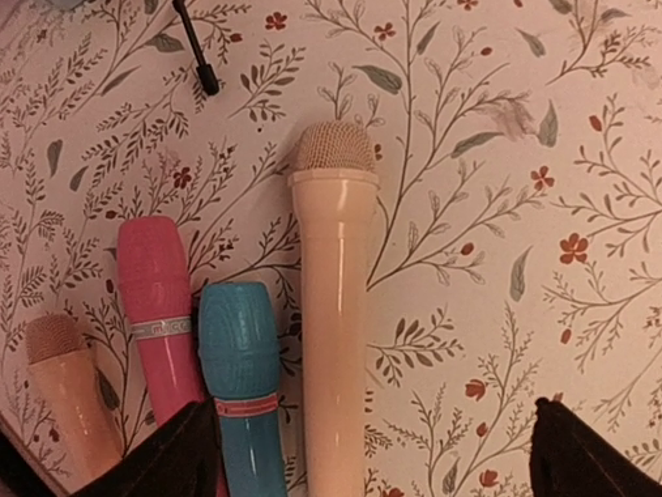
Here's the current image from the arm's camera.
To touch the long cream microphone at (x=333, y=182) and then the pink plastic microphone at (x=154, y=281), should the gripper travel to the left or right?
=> Left
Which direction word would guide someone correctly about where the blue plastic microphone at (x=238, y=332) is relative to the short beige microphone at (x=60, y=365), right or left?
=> Right
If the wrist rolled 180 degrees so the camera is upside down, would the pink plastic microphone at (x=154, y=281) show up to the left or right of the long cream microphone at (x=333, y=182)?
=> Right
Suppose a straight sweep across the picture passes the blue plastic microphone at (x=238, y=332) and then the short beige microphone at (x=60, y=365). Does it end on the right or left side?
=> Left
